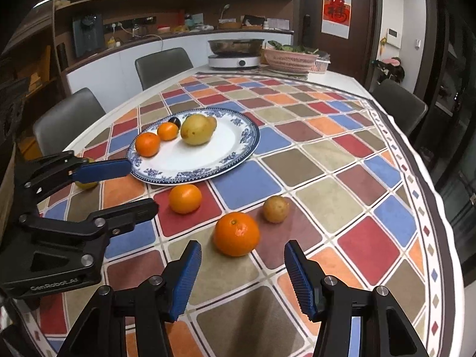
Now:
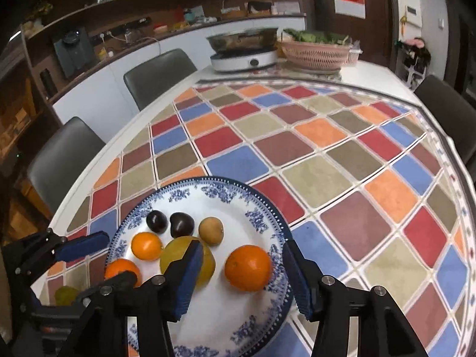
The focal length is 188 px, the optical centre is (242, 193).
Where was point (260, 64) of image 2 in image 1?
[246, 65]
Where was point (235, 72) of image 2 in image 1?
[226, 69]
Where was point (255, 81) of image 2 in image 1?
[241, 75]
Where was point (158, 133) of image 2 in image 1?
[168, 97]
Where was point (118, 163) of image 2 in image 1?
[135, 111]
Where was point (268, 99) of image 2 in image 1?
[249, 84]
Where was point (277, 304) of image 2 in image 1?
[248, 147]
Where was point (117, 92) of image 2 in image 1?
[121, 77]
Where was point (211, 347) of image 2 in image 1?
[205, 169]
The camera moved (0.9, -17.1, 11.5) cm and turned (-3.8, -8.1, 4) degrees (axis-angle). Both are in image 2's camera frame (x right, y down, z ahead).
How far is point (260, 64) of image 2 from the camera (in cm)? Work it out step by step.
Match in image 1: (246, 65)
Lens distortion: too large to triangulate
Depth by eye ≈ 49.2 cm
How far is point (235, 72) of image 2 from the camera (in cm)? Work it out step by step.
Match in image 1: (226, 69)
Lens distortion: too large to triangulate
Depth by eye ≈ 54.2 cm
